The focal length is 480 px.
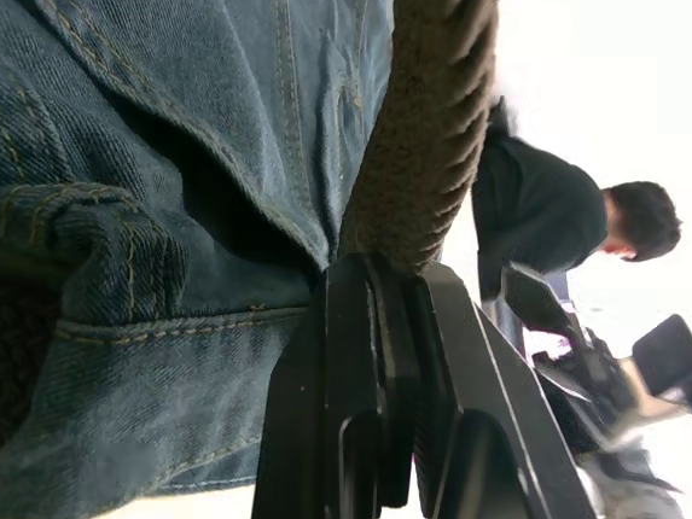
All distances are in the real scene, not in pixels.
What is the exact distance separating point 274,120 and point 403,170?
0.368 feet

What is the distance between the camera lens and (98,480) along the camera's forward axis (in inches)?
3.27

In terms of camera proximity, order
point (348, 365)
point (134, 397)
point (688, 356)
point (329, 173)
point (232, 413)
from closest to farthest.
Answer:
point (348, 365) → point (134, 397) → point (232, 413) → point (329, 173) → point (688, 356)

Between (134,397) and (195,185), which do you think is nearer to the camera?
(134,397)

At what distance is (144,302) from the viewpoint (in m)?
0.080

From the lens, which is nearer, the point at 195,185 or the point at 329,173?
the point at 195,185

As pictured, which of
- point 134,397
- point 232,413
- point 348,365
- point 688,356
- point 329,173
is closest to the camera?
point 348,365

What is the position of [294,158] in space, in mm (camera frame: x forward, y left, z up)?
(180, 20, 38)

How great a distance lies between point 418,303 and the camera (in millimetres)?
72

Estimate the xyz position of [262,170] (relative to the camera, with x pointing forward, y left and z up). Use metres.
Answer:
(0.144, 0.025, 0.027)

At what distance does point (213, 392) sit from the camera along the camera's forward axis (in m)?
0.103

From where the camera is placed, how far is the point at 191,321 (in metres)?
0.089

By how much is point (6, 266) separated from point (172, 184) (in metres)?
0.044

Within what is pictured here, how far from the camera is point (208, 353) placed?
9.6cm

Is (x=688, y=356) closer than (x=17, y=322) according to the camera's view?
No

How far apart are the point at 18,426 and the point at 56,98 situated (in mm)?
63

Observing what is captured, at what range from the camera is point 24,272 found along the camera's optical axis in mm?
80

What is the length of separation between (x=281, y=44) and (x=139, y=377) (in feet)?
0.467

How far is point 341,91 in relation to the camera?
22.3 cm

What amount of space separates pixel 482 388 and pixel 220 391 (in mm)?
65

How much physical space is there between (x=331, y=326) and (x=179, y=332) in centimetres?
3.5

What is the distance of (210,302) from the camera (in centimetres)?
9.8

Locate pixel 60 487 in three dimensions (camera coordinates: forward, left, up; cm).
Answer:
(7.8, 4.8, -3.8)
